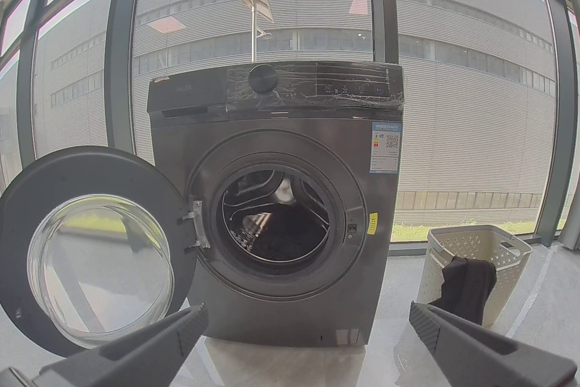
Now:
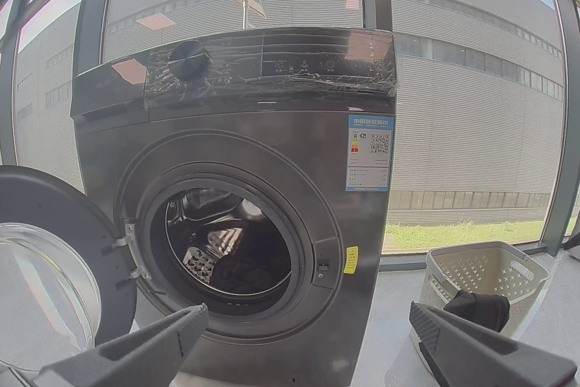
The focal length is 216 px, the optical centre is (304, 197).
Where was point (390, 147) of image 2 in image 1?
[399, 145]
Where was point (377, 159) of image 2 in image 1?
[391, 151]
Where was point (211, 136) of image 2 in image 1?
[278, 133]
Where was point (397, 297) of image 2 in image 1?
[403, 277]
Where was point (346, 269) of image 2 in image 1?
[369, 230]
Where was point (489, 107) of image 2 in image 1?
[483, 111]
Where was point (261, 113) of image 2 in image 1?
[315, 119]
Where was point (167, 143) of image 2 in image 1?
[242, 137]
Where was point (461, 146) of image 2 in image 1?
[458, 145]
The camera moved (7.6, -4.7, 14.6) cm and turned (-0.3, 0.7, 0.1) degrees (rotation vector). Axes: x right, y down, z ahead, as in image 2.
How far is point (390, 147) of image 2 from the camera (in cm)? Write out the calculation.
In image 1: (399, 145)
Lens distortion: too large to triangulate
Estimated depth: about 29.8 cm
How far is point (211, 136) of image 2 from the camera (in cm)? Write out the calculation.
In image 1: (278, 133)
Lens distortion: too large to triangulate
Estimated depth: about 29.9 cm
